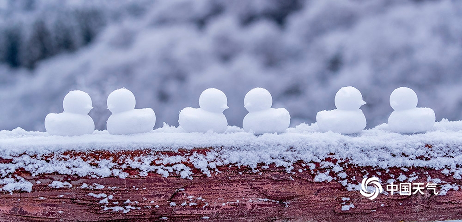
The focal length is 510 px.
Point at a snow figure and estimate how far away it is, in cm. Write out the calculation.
Location: (206, 113)
Edges: (183, 129), (227, 99)
Span in the image = sqrt((227 - 183)^2 + (129 - 99)^2) = 53 px
Real span: about 8.2 cm
Distance = focal length * real span / span in the image = 510 * 8.2 / 53 = 78.9 cm
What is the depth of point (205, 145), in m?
0.757
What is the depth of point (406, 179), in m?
0.776
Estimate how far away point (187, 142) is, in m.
0.755
